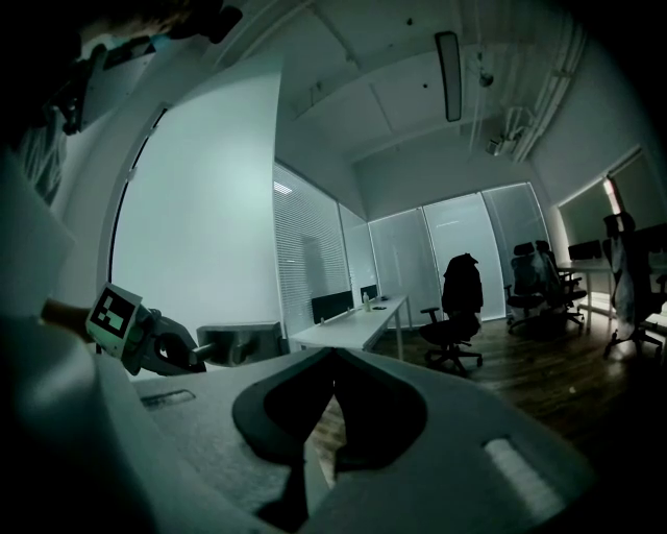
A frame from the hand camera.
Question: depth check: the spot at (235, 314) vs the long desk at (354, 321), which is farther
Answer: the long desk at (354, 321)

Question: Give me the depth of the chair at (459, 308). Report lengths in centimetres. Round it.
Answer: 131cm

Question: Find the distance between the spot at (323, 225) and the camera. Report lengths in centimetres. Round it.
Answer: 174cm

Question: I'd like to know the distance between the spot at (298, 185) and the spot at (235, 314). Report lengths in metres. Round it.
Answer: 1.33m

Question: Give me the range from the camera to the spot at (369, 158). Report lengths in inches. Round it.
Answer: 116in

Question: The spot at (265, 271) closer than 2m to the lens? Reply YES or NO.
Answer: YES

